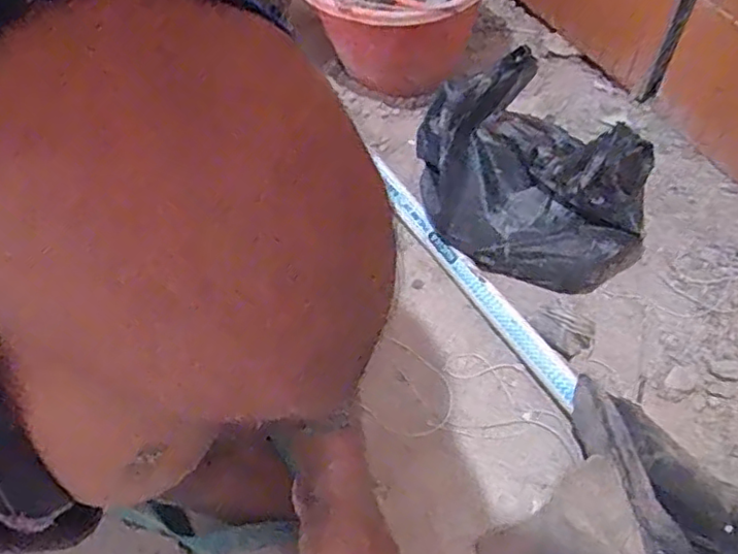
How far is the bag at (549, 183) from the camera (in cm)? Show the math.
Edges: (434, 95), (640, 256)
Actual size: about 24.8 cm
Size in pixels = sqrt((640 - 434)^2 + (256 - 95)^2) = 261 px
Focal length: about 650 px
Distance = focal length * actual size / size in pixels = 650 * 24.8 / 261 = 61.8 cm
